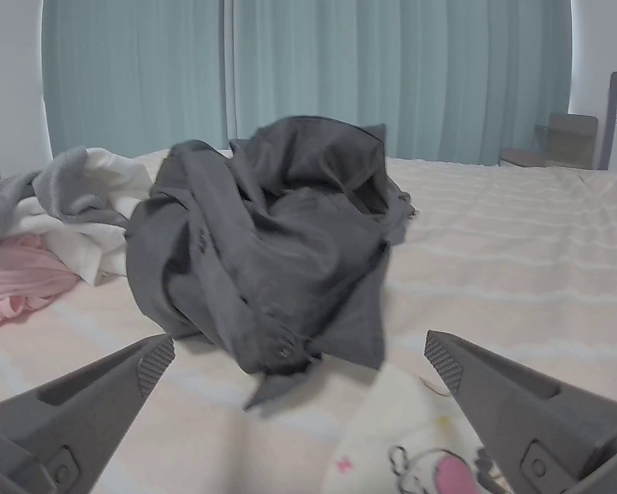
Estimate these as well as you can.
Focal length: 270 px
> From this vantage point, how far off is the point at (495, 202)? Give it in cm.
47.7
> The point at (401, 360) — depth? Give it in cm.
17.9
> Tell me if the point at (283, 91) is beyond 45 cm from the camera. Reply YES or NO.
YES.
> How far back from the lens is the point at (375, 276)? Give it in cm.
15.9
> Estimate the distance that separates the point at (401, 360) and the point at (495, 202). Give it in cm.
46.4
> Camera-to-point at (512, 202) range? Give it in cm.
47.8
